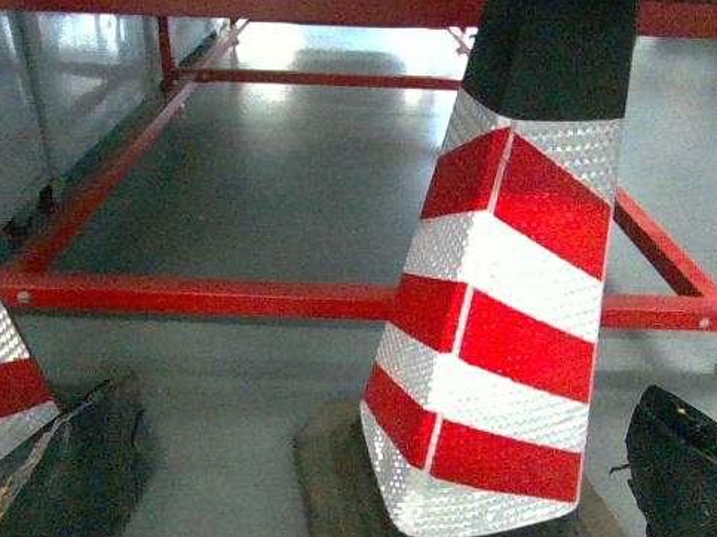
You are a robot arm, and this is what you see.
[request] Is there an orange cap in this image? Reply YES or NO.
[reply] NO
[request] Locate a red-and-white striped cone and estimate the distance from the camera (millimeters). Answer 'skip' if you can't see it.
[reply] x=502, y=304, 502 millimetres
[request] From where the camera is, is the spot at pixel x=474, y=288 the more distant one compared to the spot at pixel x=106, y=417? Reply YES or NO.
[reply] YES
